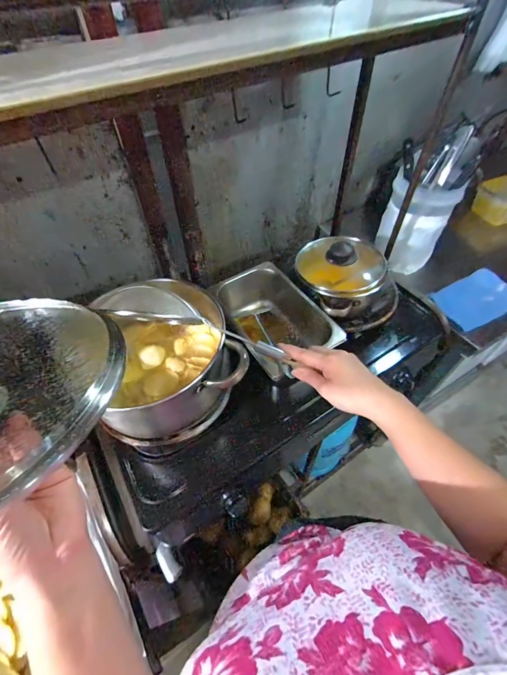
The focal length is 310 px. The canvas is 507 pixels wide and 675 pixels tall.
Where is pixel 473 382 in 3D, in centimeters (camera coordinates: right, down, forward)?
(92.6, 18.8, 131.8)

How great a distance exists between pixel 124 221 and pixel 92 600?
62.8cm

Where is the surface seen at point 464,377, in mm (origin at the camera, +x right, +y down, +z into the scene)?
(899, 169, 1335)

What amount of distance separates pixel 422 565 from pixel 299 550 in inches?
6.28

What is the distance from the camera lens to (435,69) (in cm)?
68.1

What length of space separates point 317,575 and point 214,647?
0.297ft

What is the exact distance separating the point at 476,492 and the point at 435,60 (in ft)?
2.793

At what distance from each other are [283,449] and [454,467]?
1.352 ft

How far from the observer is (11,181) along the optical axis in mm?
507

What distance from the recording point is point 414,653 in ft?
0.581

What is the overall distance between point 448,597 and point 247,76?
2.501 feet

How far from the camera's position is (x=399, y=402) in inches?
14.92

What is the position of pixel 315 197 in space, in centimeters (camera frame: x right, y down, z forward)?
(18.9, -42.6, 95.2)

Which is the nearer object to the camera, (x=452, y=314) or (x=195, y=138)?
(x=195, y=138)

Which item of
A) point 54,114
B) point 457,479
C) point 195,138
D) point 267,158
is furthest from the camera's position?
point 267,158

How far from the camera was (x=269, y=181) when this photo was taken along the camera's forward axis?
2.684 feet

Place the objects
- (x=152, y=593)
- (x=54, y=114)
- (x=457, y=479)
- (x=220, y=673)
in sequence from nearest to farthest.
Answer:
1. (x=220, y=673)
2. (x=457, y=479)
3. (x=54, y=114)
4. (x=152, y=593)

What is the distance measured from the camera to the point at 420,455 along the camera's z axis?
1.177 feet

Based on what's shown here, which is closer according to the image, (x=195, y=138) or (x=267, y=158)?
(x=195, y=138)

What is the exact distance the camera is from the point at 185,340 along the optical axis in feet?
1.868

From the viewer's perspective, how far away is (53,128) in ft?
1.617

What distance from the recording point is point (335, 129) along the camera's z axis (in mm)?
802

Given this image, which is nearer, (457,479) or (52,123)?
(457,479)
